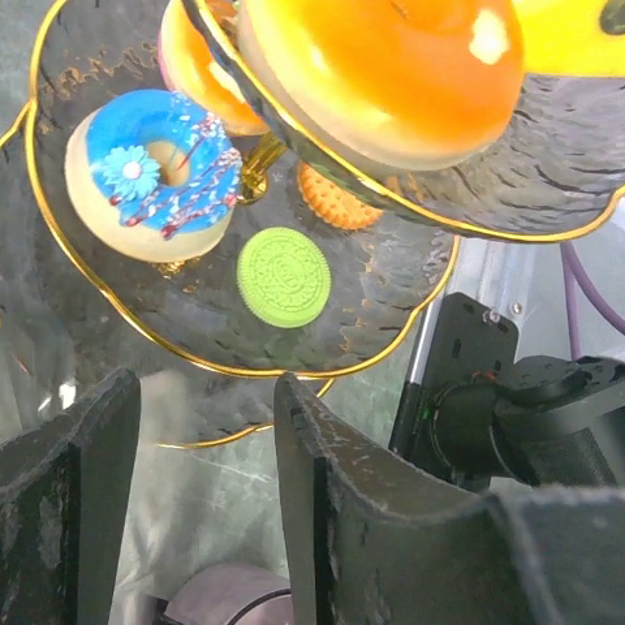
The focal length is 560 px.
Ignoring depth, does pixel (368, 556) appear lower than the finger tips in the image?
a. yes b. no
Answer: a
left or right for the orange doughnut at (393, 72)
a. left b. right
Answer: b
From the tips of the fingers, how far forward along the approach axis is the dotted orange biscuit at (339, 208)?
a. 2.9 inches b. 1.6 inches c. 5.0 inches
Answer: c
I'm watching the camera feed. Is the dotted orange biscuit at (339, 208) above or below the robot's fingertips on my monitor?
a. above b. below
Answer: a
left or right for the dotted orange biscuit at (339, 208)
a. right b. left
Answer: a
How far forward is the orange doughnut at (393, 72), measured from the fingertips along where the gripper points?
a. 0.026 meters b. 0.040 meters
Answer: a
